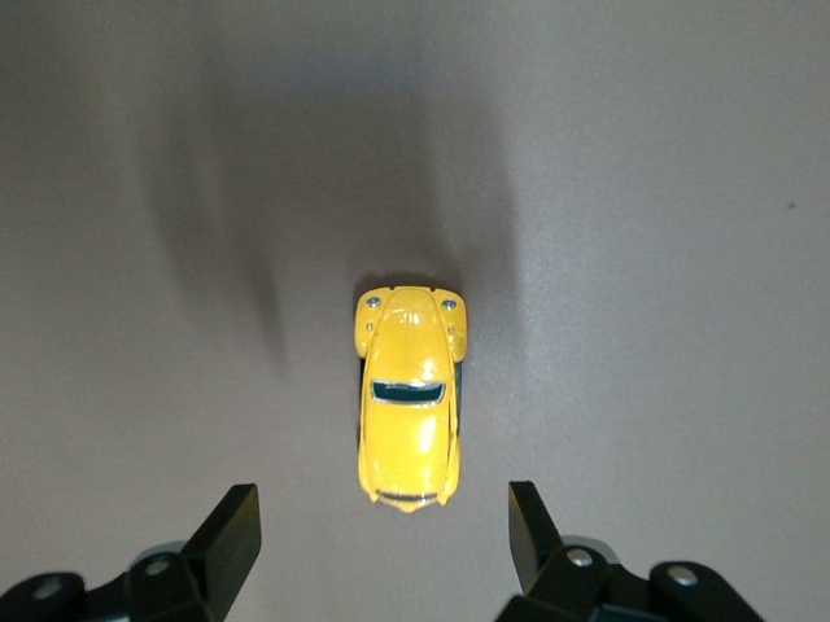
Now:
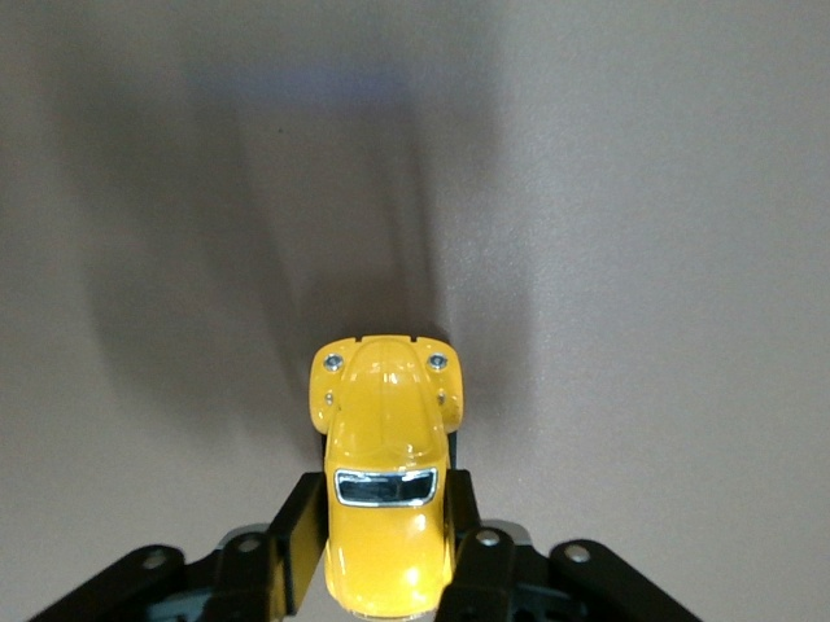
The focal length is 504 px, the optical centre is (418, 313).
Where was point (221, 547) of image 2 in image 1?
on the gripper
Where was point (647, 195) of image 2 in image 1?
out of view
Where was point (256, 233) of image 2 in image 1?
out of view
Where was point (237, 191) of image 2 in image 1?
out of view
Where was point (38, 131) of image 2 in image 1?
out of view
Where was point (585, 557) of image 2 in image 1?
on the gripper
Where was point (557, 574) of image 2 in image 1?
on the gripper
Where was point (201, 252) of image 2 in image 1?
out of view
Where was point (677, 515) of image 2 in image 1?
out of view
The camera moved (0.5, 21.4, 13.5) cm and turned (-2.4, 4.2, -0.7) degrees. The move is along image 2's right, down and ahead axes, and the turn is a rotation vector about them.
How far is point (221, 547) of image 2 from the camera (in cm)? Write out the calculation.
Match in image 1: it moves with the camera, so can't triangulate
Depth by eye ≈ 11.6 cm
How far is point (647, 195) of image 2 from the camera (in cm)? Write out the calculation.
Match in image 1: out of view, so can't triangulate
Depth by eye ≈ 14.5 cm
